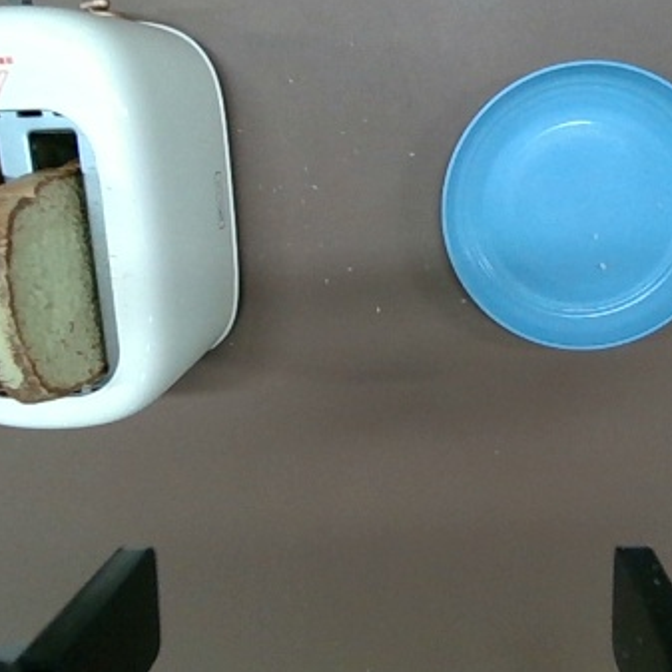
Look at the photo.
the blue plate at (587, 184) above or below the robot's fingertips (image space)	Above.
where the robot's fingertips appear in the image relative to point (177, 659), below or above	Above.
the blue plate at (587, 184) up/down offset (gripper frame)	0.09 m up.
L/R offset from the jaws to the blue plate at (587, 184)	0.11 m to the right.
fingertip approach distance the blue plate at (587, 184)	0.39 m.
